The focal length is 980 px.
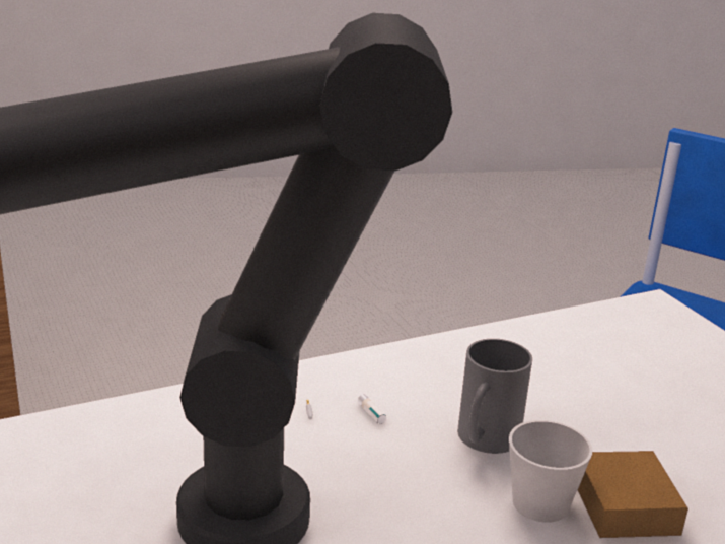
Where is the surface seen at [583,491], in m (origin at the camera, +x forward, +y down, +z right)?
(1.084, 0.243, 0.244)

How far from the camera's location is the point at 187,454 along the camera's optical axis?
1.128 meters

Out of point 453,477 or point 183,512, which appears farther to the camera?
point 453,477

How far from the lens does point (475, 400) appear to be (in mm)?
1102

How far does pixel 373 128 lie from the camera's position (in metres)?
0.784

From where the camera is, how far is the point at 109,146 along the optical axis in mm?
741

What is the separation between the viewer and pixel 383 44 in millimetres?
755

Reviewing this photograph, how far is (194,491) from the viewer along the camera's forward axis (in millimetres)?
1015

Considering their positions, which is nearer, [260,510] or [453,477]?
[260,510]

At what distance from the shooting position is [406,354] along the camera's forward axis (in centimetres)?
135.3

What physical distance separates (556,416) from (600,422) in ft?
0.181

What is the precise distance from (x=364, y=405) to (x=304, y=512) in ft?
0.792

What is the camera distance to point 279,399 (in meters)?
0.897

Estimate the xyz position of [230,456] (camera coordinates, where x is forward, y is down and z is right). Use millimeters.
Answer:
(945, 178, -127)

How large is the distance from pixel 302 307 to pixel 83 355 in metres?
2.120

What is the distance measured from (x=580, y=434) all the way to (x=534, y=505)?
0.092 m

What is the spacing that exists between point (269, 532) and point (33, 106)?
1.539 ft

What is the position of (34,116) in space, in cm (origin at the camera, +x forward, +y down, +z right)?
(73.6, -11.7, -24.7)

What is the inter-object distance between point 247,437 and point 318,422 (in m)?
0.289

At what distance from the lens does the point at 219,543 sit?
3.143ft
